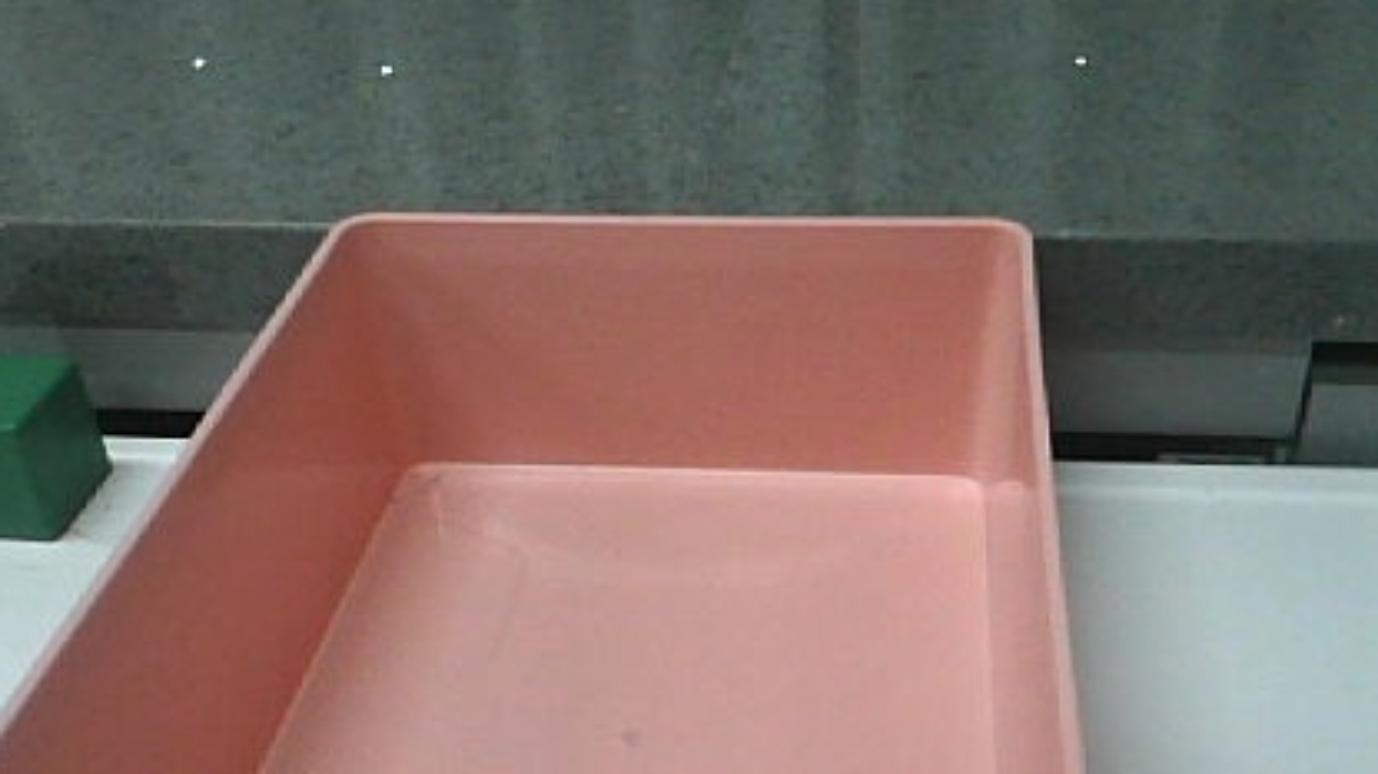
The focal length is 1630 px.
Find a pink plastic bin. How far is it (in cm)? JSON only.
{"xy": [569, 536], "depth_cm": 57.9}
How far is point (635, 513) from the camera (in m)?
0.59
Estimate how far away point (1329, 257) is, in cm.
55.7
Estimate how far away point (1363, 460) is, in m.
0.61
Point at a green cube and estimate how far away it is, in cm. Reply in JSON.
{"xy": [1, 446], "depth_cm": 57.4}
